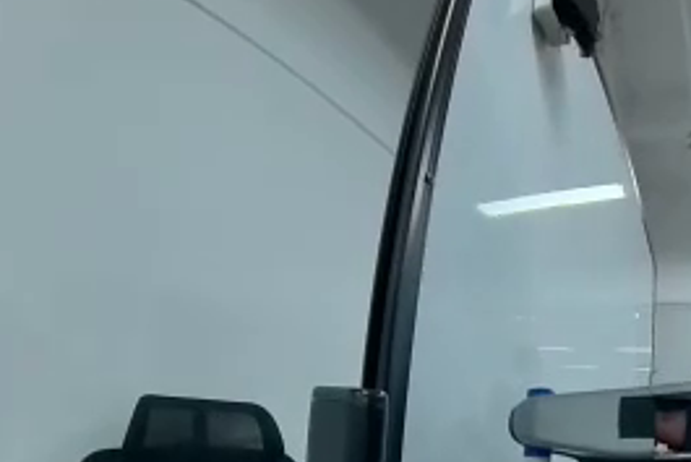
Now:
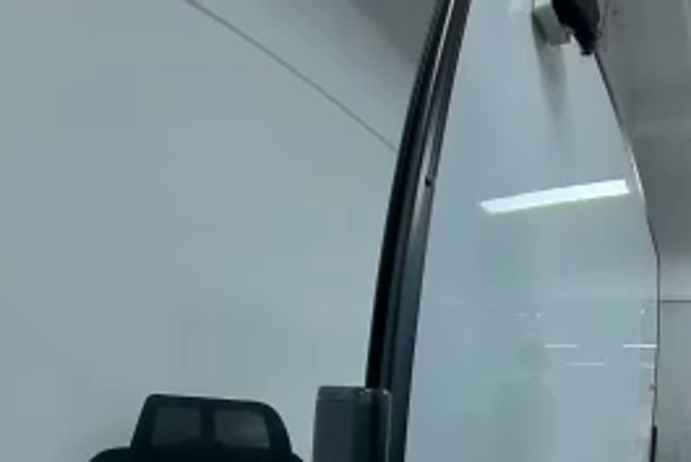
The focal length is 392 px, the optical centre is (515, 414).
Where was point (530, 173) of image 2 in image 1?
[528, 175]
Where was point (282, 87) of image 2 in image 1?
[279, 88]
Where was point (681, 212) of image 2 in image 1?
[677, 217]
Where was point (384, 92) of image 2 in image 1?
[381, 95]
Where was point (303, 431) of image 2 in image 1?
[298, 433]
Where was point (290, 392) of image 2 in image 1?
[283, 395]
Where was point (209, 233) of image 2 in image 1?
[204, 233]
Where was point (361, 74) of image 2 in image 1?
[358, 76]
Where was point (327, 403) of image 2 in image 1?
[322, 404]
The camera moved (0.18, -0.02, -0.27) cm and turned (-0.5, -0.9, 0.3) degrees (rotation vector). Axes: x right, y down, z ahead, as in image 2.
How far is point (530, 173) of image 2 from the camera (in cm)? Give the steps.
Same point in image 1: (528, 175)
Lens distortion: too large to triangulate
Depth ≈ 30.5 cm
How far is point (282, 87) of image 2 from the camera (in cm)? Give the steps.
Same point in image 1: (279, 88)
Lens distortion: too large to triangulate
Depth ≈ 91.1 cm
